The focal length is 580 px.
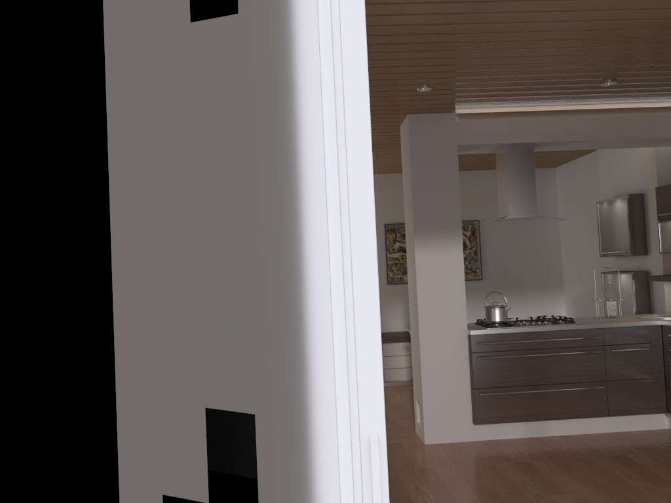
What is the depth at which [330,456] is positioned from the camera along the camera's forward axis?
4.10 feet

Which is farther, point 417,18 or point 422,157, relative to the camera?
point 422,157

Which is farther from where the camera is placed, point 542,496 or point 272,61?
point 542,496

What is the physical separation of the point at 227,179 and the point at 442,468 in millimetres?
3468

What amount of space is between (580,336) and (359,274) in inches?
157

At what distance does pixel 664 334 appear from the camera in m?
4.73

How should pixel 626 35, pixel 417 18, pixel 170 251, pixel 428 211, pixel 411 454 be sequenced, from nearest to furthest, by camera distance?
pixel 170 251 < pixel 417 18 < pixel 626 35 < pixel 411 454 < pixel 428 211

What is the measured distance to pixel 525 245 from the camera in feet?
25.6

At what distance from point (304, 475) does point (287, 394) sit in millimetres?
175

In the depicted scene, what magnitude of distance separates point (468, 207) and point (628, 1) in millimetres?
4955

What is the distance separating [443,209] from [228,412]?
12.4 feet

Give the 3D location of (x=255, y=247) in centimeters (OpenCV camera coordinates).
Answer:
(-17, -1, 126)

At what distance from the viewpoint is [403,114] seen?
15.8 feet

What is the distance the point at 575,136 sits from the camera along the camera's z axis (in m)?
4.87

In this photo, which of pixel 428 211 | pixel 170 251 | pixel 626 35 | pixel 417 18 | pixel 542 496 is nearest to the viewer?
pixel 170 251

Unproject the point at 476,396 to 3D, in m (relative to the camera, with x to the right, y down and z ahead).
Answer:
(1.13, 1.16, 4.66)

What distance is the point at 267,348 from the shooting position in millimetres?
1250

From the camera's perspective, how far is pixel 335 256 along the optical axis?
127cm

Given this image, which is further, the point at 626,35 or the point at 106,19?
the point at 626,35

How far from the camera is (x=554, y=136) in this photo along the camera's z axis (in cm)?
485

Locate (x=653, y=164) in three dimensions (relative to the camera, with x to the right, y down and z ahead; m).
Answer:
(2.98, -0.82, 5.45)

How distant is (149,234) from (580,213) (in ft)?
22.8

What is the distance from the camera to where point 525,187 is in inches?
193
